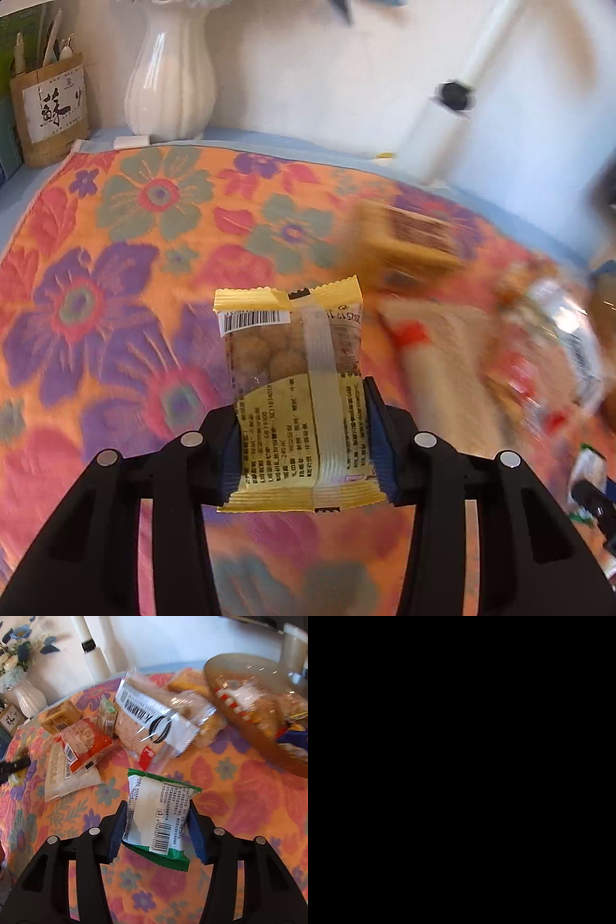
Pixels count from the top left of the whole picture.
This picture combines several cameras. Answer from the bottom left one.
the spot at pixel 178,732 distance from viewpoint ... 14.8 cm.
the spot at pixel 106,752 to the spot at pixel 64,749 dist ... 5.8 cm.
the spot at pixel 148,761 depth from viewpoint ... 17.1 cm.
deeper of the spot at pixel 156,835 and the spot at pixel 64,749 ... The spot at pixel 64,749.
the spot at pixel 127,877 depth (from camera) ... 12.1 cm.
